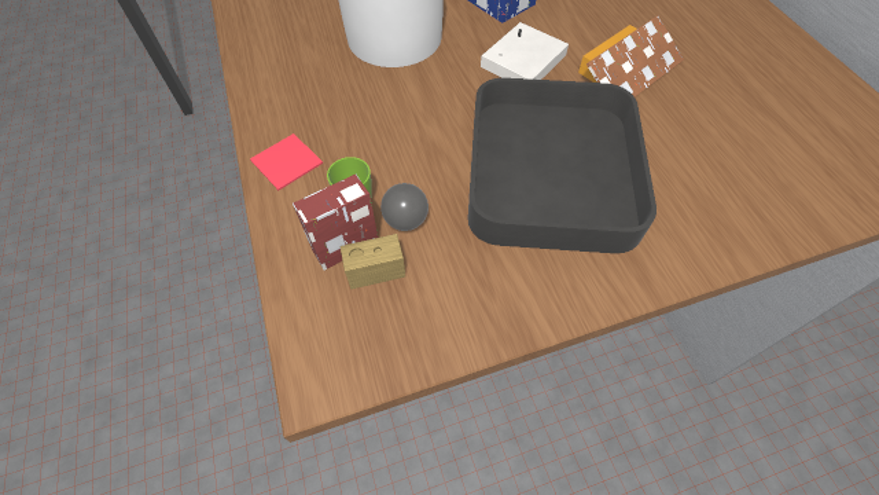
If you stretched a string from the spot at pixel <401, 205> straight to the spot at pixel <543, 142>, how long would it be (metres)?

~0.237 meters

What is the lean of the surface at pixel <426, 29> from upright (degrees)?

~2 deg

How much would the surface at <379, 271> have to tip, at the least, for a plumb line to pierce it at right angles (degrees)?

~90 deg

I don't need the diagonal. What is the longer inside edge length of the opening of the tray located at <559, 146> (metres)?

~0.234 meters

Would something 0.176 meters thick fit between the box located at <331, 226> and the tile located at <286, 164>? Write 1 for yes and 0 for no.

0

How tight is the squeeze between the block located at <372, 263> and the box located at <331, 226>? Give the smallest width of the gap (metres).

~0.008 meters

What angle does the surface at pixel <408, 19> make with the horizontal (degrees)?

~89 deg

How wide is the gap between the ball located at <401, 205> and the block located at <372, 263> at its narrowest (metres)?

~0.020 meters

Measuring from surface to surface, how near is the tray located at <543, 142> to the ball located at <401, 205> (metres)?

~0.049 meters

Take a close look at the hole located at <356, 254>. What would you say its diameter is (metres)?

~0.016 meters

